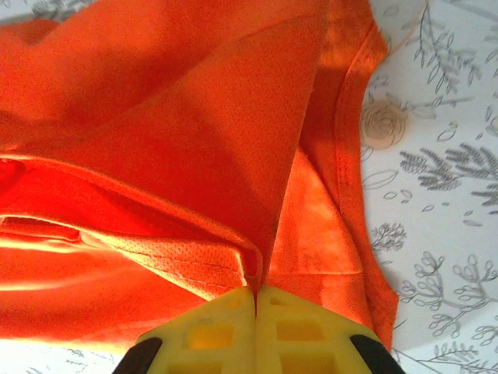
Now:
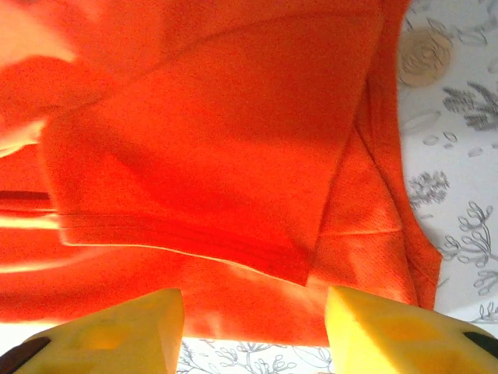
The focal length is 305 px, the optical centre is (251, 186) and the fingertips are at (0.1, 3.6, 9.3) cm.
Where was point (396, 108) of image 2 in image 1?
[359, 166]
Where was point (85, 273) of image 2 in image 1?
[77, 296]
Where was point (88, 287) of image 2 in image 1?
[80, 310]
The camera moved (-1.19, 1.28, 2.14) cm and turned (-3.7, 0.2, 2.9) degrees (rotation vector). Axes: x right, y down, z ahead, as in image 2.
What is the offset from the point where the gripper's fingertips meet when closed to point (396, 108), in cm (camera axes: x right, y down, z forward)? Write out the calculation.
In image 1: (359, 166)
Lens distortion: small
With the camera's turn undone = (359, 166) rotated by (3.7, -0.2, -2.9) degrees = (357, 141)
Disparity in x = 357 - 396 = -39 px
Pixels from centre = 357 - 251 = 106 px
Depth = (focal length · move right - pixels from centre · move ahead) / disparity = (305 · (-1.19) - 106 · 2.14) / (-39) = (-362.95 - 226.84) / (-39) = -589.79 / (-39) = 15.1 cm
Right of the camera = (x - centre x) · depth / focal length = (396 - 251) · 15.1 / 305 = 7.2 cm
Down from the camera = (y - centre y) · depth / focal length = (108 - 186) · 15.1 / 305 = -3.9 cm
Offset = (right, down, depth) - fingertips = (7.2, -3.9, 15.1) - (0.1, 3.6, 9.3) = (7.1, -7.5, 5.8) cm
Is that point where the fingertips would close? no
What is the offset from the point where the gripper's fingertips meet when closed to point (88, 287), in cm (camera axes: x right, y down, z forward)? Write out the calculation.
In image 1: (80, 310)
Lens distortion: small
With the camera's turn undone = (80, 310) rotated by (3.7, -0.2, -2.9) degrees = (89, 296)
Disparity in y = 296 - 287 = 9 px, too small to triangulate
Depth ≈ 21.2 cm
Right of the camera ≈ -11.5 cm
Down from the camera ≈ 7.1 cm
Offset = (right, down, depth) - fingertips = (-11.5, 7.1, 21.2) - (0.1, 3.6, 9.3) = (-11.6, 3.5, 11.9) cm
Is that point where the fingertips would close? no
